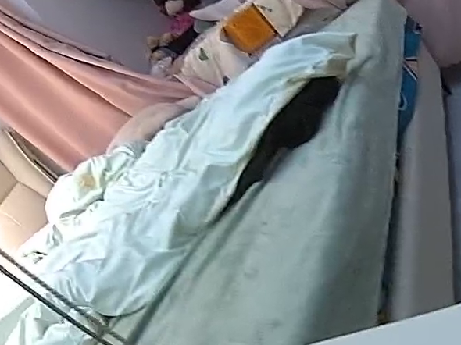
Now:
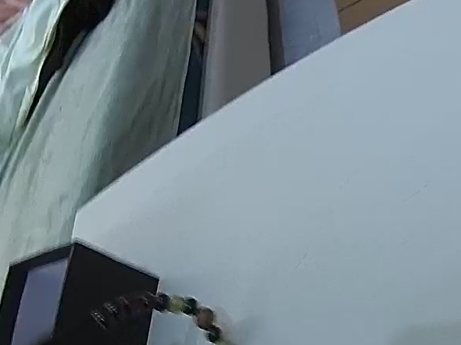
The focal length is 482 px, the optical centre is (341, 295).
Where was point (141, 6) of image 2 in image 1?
[352, 139]
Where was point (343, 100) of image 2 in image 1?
out of view
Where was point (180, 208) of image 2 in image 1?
out of view
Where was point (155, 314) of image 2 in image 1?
out of view
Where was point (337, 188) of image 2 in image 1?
out of view
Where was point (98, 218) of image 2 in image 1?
out of view
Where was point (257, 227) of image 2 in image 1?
out of view
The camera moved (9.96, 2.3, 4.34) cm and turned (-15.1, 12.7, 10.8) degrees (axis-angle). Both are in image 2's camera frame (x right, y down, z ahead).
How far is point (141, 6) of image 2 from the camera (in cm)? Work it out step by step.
In image 1: (352, 139)
Lens distortion: too large to triangulate
Estimated depth ≈ 57.0 cm
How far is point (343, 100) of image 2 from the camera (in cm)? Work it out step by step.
In image 1: out of view, so can't triangulate
Estimated depth ≈ 23.3 cm
